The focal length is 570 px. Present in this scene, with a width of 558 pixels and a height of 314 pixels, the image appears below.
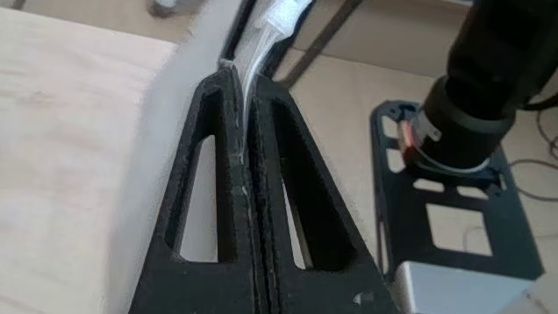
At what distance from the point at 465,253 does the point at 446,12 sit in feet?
3.551

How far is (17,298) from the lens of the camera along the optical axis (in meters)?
0.276

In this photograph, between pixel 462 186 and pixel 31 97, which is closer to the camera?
pixel 31 97

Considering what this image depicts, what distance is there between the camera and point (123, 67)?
0.390m

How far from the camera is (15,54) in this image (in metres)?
0.365

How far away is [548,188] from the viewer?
1.588 m

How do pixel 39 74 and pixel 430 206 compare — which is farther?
pixel 430 206

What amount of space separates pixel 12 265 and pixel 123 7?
140.8 centimetres

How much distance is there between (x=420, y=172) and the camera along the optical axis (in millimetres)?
628

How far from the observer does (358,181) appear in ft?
4.524

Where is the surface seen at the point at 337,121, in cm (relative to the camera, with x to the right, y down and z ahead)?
(14.2, -9.2, 148.6)

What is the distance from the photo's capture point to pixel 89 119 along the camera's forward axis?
35.4 centimetres

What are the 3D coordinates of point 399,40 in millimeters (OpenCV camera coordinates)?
(319, -315, 1586)

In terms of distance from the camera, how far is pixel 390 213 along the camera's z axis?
0.592 metres

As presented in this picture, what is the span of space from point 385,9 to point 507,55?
1028 millimetres

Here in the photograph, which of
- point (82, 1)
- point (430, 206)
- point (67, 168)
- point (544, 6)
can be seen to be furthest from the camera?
point (82, 1)

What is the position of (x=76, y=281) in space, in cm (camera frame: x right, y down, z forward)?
(-10.6, 6.6, 29.4)

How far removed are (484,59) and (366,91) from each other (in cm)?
106.4

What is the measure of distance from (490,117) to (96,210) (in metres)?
0.404

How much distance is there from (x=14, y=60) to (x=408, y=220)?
397 millimetres

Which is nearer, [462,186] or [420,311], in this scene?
[420,311]

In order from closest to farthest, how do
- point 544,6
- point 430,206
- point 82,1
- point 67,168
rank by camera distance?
point 67,168
point 544,6
point 430,206
point 82,1

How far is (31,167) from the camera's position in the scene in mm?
319
